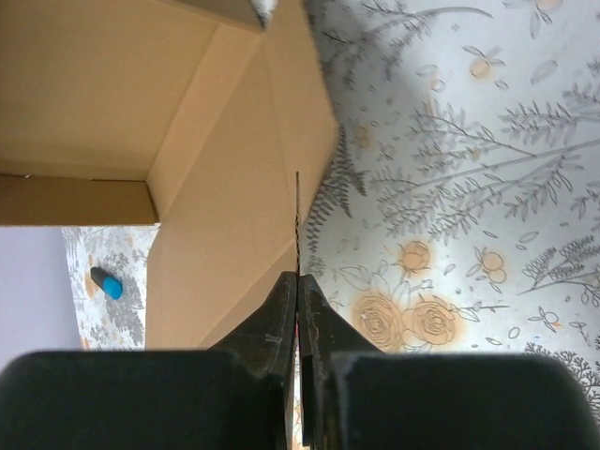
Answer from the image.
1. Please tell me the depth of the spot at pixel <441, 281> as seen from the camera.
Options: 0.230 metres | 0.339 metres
0.230 metres
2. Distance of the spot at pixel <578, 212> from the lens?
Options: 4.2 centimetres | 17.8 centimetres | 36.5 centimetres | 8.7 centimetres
17.8 centimetres
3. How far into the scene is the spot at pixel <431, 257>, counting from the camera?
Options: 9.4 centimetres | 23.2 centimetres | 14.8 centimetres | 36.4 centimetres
23.2 centimetres
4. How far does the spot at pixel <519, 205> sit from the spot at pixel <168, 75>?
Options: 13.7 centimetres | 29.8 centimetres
29.8 centimetres
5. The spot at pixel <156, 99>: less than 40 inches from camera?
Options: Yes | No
Yes
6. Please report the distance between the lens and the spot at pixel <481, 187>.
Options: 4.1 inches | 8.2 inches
8.2 inches
